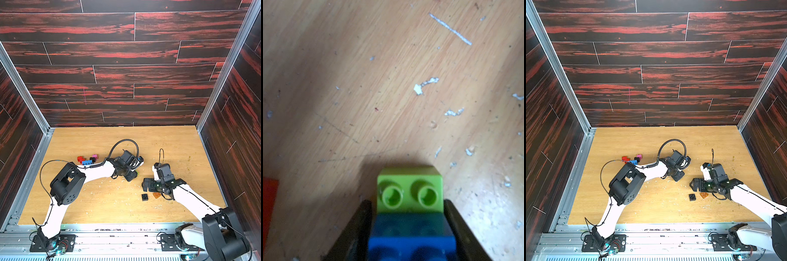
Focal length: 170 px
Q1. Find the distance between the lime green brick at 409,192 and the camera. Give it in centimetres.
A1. 7.7 centimeters

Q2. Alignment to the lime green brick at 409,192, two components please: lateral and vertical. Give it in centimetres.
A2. 0.3 centimeters to the right, 2.2 centimeters up

